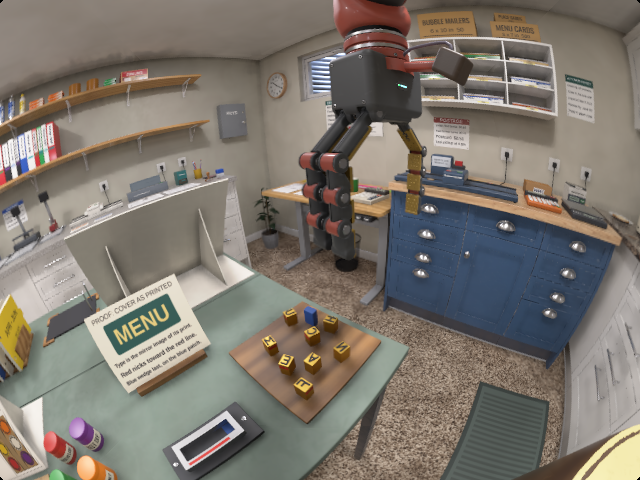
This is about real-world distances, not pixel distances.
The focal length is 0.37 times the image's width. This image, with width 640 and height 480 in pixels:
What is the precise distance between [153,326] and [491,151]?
1.836 metres

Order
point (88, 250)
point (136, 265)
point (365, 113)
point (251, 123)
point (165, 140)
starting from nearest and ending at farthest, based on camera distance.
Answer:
point (365, 113) < point (88, 250) < point (136, 265) < point (165, 140) < point (251, 123)

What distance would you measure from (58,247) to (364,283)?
232.3cm

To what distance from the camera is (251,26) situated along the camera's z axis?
1322mm

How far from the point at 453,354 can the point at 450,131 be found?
4.754 ft

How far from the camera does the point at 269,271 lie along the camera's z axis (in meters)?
2.197

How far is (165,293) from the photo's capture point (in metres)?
0.361

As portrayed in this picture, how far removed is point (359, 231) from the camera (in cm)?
223.7

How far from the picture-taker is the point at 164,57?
142.6 cm

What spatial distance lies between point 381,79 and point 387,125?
174.2cm

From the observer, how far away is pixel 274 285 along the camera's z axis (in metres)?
0.592

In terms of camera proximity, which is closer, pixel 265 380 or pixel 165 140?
pixel 265 380

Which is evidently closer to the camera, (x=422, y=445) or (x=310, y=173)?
(x=310, y=173)

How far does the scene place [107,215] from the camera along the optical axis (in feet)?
3.892

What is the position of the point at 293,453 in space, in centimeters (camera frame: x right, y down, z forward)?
(-3.5, 28.1, 22.6)

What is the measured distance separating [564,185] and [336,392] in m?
1.669

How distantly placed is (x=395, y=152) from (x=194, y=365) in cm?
182.0

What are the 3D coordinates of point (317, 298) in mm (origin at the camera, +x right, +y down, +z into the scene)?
(-19, 448, 1801)

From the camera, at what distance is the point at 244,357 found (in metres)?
0.377

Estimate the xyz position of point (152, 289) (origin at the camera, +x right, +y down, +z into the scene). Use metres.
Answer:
(-0.296, 0.087, 0.346)

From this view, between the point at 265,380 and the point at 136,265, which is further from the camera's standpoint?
the point at 136,265

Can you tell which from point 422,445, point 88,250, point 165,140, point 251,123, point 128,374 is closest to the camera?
point 128,374

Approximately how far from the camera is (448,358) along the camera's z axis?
1.152 m
